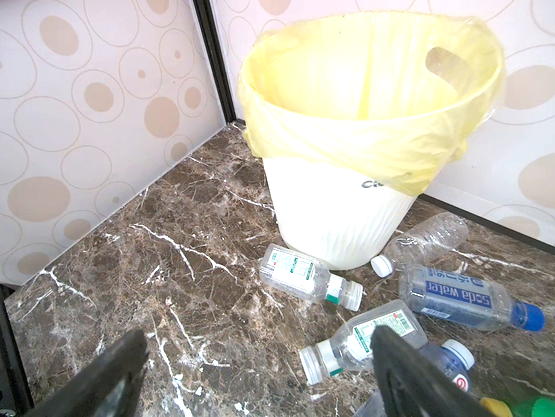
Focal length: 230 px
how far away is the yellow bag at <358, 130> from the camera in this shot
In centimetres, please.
19.5
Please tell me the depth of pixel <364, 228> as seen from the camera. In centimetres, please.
31.8
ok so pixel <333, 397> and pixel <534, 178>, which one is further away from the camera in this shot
pixel <534, 178>
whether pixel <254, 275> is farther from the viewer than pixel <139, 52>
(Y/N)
N
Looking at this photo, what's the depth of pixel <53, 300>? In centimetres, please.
43.7
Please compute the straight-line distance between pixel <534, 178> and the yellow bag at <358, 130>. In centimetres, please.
42.1
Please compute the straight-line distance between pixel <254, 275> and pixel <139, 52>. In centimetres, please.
54.5
